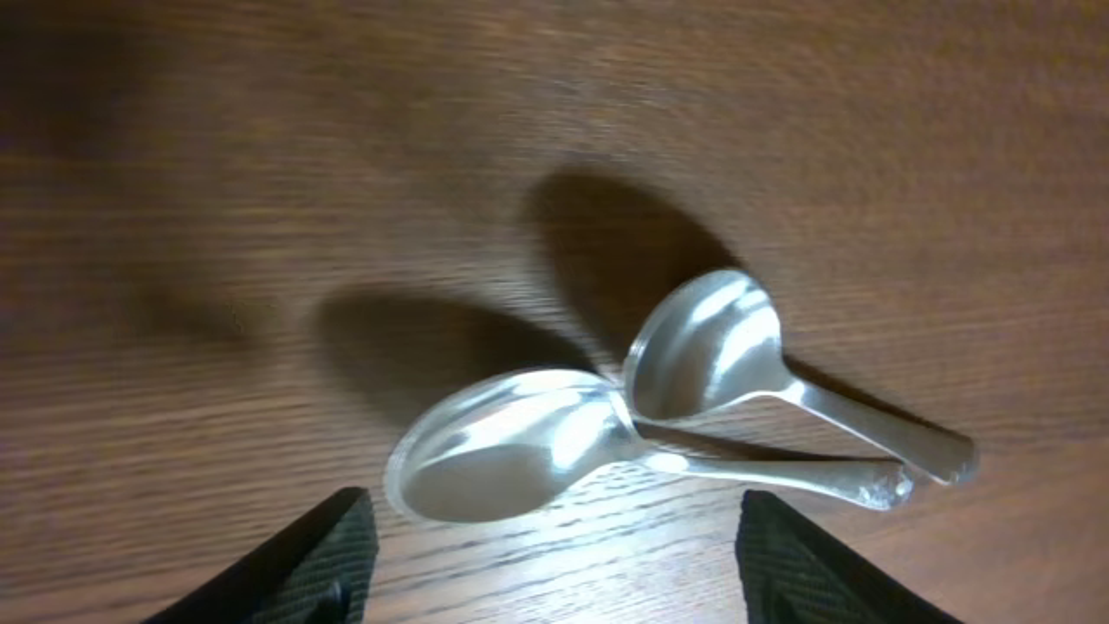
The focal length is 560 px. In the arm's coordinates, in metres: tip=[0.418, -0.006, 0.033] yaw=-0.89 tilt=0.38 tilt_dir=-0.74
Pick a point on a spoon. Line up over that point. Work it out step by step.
Spoon: pixel (702, 364)
Going straight down, the gripper lands at: (500, 427)
Gap right in the picture ≈ 0.053 m
Gap up in the picture ≈ 0.003 m
Picture right, in the arm's axes = (cos(yaw), sin(yaw)) = (cos(-0.89), sin(-0.89)) = (0.629, -0.777)
Picture up, in the arm's axes = (-sin(yaw), cos(yaw)) = (0.777, 0.629)
Move = gap right × picture right + gap up × picture up = 0.053 × (0.629, -0.777) + 0.003 × (0.777, 0.629) = (0.036, -0.039) m
Goal = tip + move = (0.418, -0.006) + (0.036, -0.039) = (0.454, -0.045) m
Distance to move = √(0.036² + (-0.039)²) = 0.053 m
Lined up before the move (within 0.02 m)? 0.053 ≥ 0.02, so no
